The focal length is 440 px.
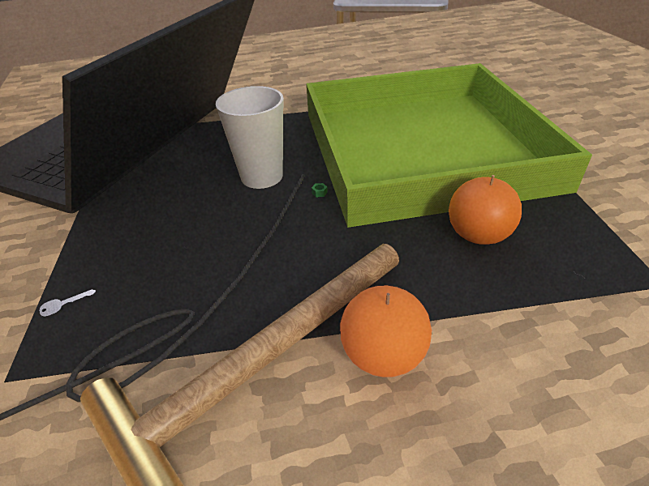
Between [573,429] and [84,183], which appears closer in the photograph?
[573,429]

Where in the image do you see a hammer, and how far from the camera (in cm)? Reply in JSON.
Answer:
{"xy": [217, 382], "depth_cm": 32.3}

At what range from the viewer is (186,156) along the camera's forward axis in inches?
23.83

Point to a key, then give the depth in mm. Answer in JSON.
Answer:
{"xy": [58, 305], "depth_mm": 410}

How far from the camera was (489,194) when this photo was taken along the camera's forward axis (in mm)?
413

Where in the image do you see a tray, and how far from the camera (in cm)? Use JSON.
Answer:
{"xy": [435, 140], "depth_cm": 60.4}

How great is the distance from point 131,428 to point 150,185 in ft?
1.112

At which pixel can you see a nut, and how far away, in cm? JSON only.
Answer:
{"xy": [319, 189], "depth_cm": 52.0}

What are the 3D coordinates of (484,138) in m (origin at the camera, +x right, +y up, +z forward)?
(0.218, 0.143, 0.603)

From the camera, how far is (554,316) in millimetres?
384

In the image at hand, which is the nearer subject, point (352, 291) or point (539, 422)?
point (539, 422)

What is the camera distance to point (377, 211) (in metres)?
0.474

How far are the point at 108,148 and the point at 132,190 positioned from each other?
6.7cm

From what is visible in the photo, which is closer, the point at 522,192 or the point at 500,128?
the point at 522,192

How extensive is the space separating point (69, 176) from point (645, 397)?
55.4 centimetres

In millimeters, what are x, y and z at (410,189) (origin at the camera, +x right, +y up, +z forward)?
(90, 56, 462)

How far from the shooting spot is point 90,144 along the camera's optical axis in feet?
1.508

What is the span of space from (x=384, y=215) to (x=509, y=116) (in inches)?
10.63

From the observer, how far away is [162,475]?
27.5 cm

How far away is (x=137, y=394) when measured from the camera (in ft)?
1.131

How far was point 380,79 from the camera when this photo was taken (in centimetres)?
65.7
